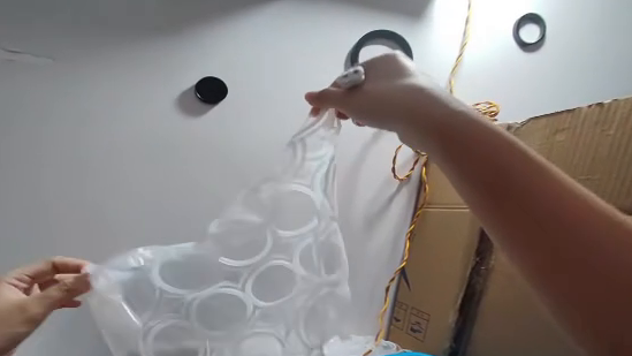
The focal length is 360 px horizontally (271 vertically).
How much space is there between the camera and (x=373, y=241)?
0.734 metres

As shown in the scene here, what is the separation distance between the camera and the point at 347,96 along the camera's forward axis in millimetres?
268

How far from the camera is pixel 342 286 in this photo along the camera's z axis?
1.014 feet

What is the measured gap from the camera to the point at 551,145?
596 mm

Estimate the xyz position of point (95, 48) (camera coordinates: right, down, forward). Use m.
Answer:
(-0.346, -0.262, 0.593)

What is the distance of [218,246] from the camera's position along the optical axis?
0.301 meters

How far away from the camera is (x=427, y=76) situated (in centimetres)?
80.3

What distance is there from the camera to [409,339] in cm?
67.4

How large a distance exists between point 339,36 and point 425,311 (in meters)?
0.670

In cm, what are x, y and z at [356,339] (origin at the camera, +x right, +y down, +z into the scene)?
(8.4, 40.2, 63.1)

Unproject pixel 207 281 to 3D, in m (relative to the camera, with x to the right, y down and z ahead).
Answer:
(-0.095, 0.120, 0.293)

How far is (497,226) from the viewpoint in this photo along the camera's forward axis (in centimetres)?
20.4

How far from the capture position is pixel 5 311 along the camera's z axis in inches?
6.60
